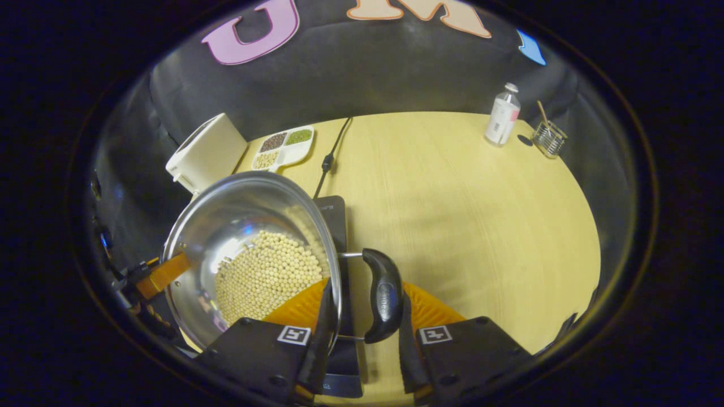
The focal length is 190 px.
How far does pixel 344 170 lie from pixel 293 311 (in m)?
0.295

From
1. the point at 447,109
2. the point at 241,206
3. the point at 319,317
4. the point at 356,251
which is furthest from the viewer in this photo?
the point at 447,109

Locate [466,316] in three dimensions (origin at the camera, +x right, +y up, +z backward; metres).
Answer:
(0.138, -0.166, -0.173)

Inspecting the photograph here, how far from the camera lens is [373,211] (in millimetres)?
285

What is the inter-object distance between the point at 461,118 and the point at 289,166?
48.2cm

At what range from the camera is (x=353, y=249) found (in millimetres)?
253

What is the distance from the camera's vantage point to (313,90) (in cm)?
34.7

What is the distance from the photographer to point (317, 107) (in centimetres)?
39.7

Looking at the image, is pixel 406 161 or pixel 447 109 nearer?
pixel 406 161

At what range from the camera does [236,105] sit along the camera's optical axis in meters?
0.317

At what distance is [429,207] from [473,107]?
444 mm

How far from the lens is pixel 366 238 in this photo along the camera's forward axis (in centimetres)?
26.1

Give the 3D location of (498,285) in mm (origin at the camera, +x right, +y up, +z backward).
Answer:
(195, -127, -185)

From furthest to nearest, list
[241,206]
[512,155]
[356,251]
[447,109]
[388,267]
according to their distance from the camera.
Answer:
[447,109] > [512,155] > [356,251] > [241,206] > [388,267]

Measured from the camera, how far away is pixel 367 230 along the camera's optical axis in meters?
0.267

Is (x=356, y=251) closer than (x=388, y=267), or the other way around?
(x=388, y=267)

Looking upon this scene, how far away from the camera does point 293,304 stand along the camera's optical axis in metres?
0.095

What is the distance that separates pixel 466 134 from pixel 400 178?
250 mm

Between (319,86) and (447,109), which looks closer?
(319,86)

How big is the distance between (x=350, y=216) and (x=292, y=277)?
0.456ft

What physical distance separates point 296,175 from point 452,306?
1.212 feet

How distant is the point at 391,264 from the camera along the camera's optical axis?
0.391 ft

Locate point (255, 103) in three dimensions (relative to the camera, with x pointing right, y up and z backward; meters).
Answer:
(-0.278, 0.305, -0.330)
